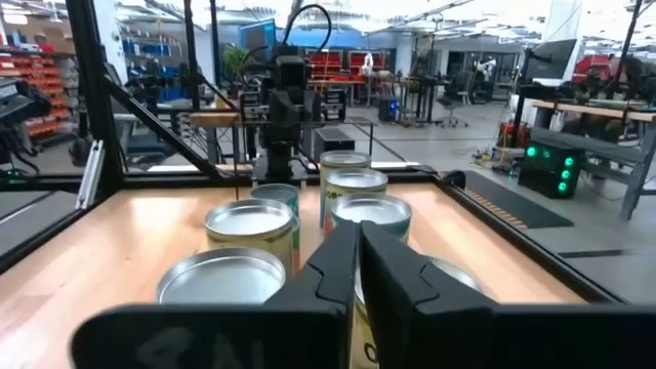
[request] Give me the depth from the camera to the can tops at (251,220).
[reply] 255 mm
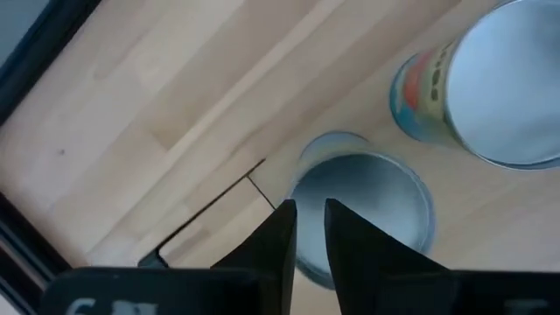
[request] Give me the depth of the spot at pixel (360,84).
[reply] 261 mm
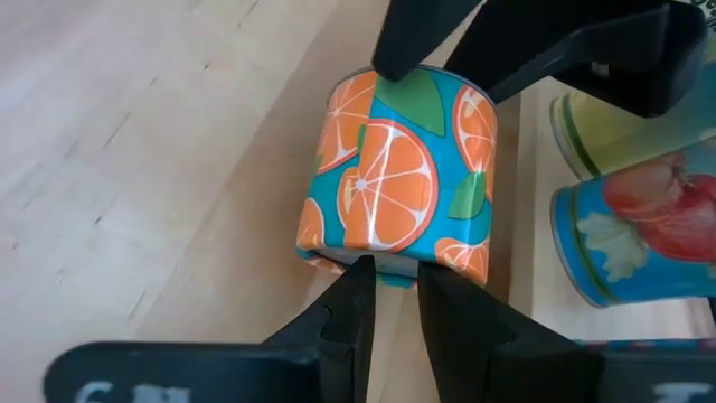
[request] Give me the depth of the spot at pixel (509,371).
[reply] 53 mm
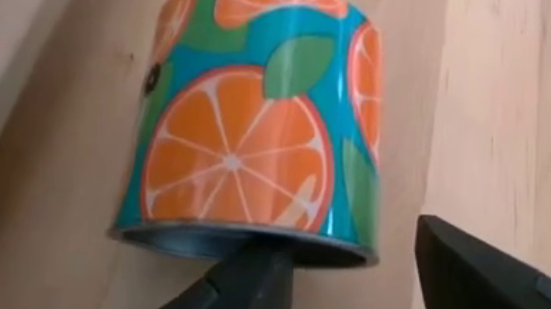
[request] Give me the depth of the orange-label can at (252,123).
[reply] 90 mm
